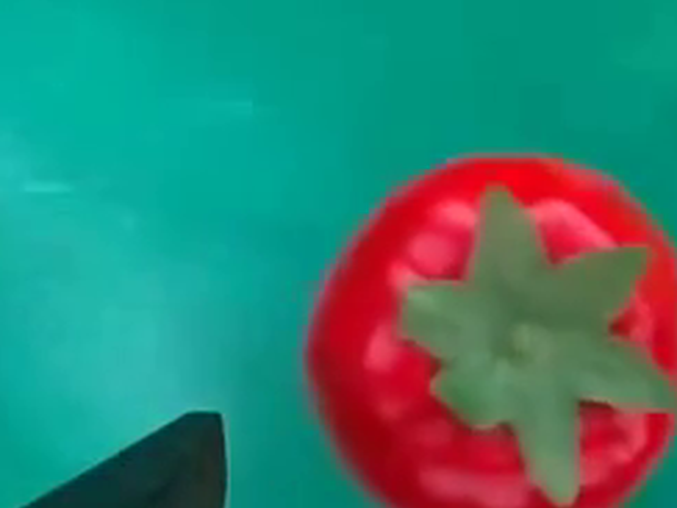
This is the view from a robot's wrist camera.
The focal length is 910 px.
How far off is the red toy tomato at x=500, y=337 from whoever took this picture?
Around 5.4 inches.
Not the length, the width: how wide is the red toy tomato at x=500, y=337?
Around 2.4 inches.
